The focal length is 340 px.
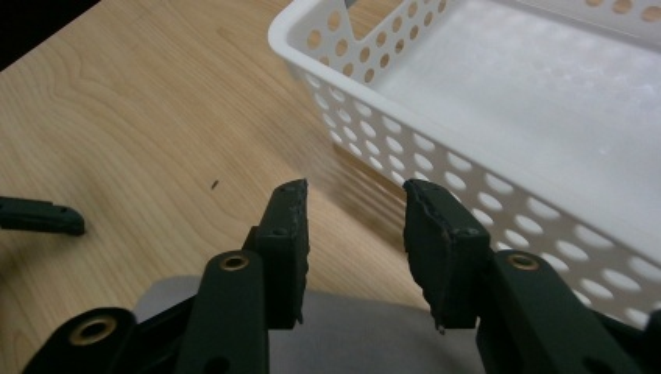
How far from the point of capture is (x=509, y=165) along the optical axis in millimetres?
98

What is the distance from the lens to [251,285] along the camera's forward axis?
6.2 centimetres

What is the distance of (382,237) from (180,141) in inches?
6.04

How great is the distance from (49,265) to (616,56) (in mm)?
355

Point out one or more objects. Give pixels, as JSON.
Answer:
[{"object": "basket", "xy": [437, 156]}]

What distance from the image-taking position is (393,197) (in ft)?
0.586

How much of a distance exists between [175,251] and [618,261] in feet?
0.639

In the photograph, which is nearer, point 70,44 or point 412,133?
point 412,133

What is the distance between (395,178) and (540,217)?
0.075m

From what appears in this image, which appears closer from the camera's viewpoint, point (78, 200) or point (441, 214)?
point (441, 214)

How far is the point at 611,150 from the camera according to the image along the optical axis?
0.165 metres

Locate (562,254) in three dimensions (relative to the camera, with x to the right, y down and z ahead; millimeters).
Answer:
(65, 19, 94)

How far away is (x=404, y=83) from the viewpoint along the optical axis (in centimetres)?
21.1

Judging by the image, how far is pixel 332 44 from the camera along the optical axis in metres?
0.166

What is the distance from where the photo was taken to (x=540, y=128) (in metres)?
0.178

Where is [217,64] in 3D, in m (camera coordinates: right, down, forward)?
(-0.086, -0.094, 0.260)

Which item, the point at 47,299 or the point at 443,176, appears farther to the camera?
the point at 47,299

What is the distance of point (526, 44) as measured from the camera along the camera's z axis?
20.5cm
